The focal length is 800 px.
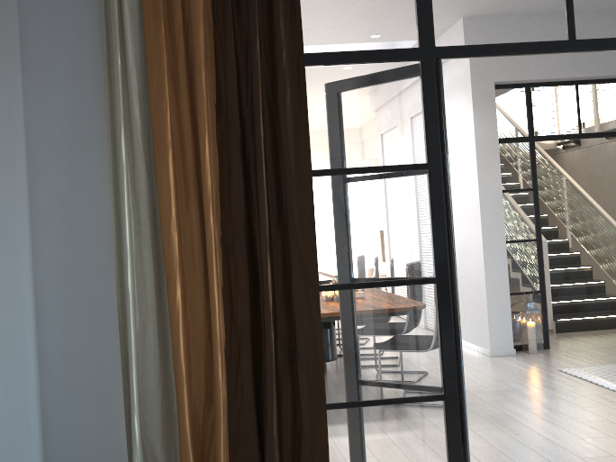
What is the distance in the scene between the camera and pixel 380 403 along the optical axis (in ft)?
11.8

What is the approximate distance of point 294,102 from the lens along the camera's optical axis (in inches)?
126

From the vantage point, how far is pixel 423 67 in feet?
11.9

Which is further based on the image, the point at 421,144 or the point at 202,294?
the point at 421,144

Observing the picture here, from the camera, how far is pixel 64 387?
3204mm

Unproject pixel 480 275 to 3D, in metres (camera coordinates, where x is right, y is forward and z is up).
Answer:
(1.72, 8.12, -0.44)

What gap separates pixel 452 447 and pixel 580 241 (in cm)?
759

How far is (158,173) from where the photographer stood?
3159mm

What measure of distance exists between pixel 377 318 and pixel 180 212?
1028mm

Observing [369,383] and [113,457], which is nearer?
[113,457]

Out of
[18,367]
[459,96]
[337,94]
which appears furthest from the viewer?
[459,96]

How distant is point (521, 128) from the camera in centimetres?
826

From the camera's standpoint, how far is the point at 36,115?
320 cm

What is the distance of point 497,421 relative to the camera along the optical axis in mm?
5480

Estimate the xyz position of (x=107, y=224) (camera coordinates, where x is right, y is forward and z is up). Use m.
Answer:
(-0.82, 3.23, 0.03)

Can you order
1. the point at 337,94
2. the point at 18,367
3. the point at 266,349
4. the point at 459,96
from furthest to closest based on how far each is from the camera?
the point at 459,96, the point at 337,94, the point at 266,349, the point at 18,367

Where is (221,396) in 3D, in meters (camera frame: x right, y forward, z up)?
(-0.34, 3.13, -0.65)

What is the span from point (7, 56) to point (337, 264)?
1.63 m

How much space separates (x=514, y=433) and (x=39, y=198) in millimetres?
3387

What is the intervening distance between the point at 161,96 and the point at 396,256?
1261 millimetres

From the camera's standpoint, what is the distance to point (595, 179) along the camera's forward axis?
1297cm

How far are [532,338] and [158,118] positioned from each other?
5.82m

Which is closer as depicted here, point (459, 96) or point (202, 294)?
point (202, 294)
